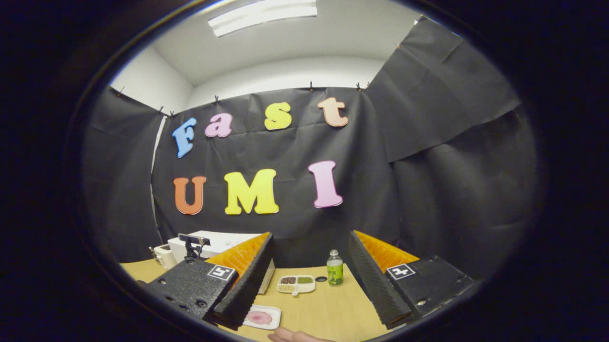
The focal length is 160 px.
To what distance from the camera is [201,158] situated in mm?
949

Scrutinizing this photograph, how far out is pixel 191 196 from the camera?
89.7 cm

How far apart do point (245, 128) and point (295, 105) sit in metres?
0.428

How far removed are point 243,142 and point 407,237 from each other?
129.5 centimetres

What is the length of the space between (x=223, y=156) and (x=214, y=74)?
1942 millimetres

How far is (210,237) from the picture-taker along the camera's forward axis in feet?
2.044

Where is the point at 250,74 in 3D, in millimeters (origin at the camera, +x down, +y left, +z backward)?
(-1515, 744, -1506)

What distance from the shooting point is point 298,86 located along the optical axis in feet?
3.776

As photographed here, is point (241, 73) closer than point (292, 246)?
No

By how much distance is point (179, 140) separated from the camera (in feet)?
3.057

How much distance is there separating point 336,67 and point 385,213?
6.538ft

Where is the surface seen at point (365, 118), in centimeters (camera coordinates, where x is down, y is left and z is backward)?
(-46.3, -43.5, -98.0)

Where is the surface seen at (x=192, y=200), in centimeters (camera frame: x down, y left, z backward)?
(22.5, 85.2, -89.4)

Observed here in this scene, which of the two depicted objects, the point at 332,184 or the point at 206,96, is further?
the point at 206,96

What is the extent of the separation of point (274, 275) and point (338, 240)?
467 mm

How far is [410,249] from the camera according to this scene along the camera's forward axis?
62.3 cm

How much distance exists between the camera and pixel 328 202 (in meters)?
0.895

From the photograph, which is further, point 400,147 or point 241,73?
point 241,73

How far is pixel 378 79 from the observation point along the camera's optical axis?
0.813m

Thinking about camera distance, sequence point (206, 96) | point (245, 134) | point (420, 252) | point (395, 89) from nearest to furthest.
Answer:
point (420, 252)
point (395, 89)
point (245, 134)
point (206, 96)

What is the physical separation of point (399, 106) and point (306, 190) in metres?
0.828

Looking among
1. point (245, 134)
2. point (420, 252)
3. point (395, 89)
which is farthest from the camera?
point (245, 134)

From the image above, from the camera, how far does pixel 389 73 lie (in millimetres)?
671
